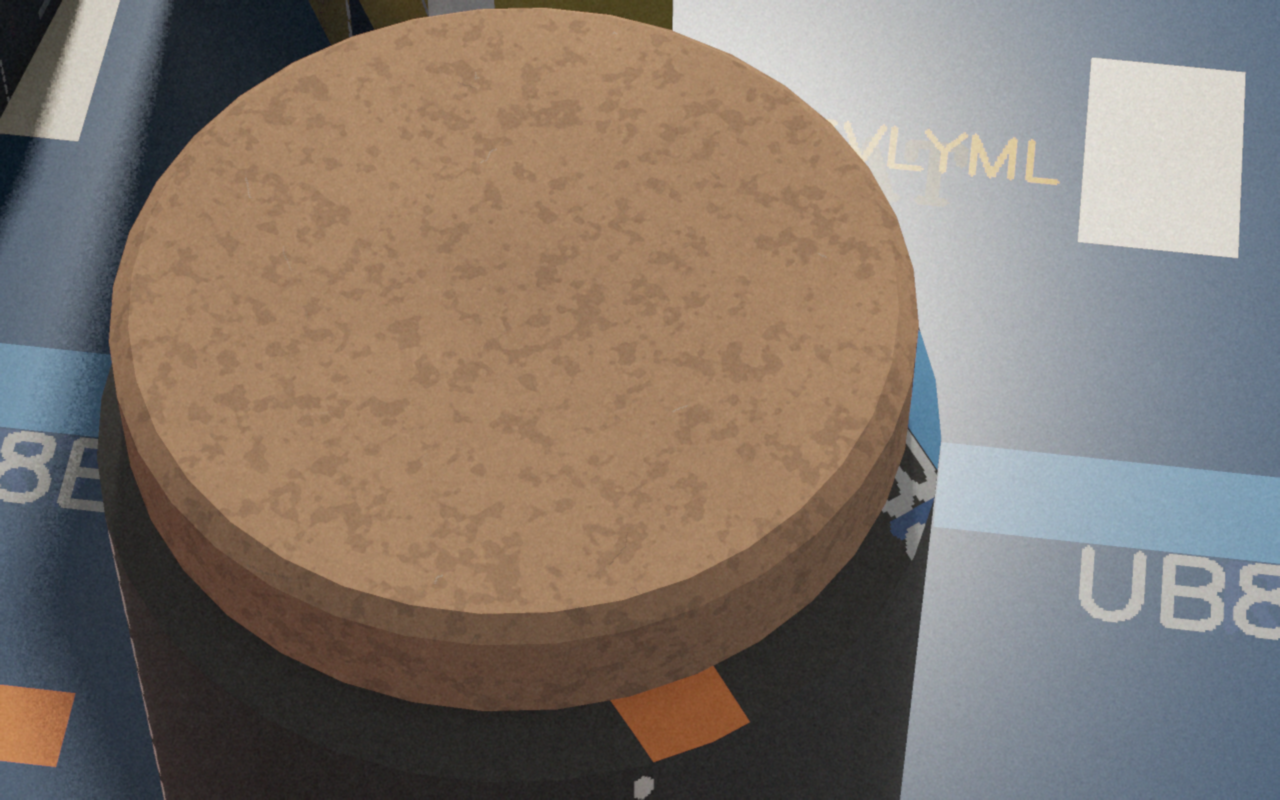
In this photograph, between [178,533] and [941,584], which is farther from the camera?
[941,584]

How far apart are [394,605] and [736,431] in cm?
3.6

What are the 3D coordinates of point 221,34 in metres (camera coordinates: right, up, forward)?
(-0.066, 0.057, 0.563)

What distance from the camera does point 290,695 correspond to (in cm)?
33.2

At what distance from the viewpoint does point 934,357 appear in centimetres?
52.5

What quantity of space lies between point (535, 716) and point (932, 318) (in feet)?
0.695

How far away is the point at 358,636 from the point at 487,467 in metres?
0.020

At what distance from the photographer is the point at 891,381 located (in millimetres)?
332

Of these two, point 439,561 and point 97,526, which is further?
point 97,526

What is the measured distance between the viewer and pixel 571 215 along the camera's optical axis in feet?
1.126

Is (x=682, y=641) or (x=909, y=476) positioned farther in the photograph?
(x=909, y=476)

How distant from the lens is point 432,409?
32.9 centimetres

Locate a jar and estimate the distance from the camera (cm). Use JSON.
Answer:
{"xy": [521, 430], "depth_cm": 32.8}

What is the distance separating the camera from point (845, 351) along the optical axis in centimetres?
33.3

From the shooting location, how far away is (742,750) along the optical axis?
0.336 m

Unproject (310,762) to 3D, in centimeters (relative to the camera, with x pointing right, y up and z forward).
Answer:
(-3.1, -3.4, 33.5)

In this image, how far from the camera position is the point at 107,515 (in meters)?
0.346

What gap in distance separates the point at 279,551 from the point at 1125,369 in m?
0.229
